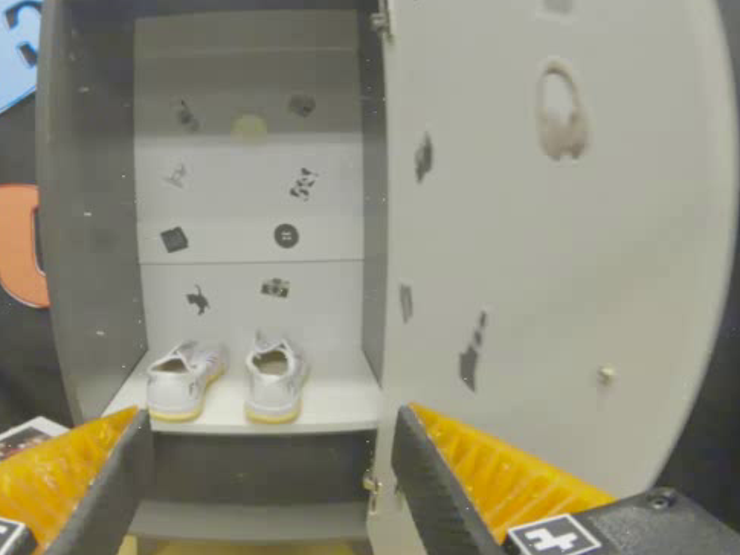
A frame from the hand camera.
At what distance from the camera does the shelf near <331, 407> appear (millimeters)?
It's 594 mm away.
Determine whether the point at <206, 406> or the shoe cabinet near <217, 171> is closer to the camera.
Should be the point at <206, 406>.
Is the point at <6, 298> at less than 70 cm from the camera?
No
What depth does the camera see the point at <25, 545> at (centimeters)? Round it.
About 6 cm from the camera.
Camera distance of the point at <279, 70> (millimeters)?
The depth is 688 mm.
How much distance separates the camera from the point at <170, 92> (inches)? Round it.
I'd say 26 in.
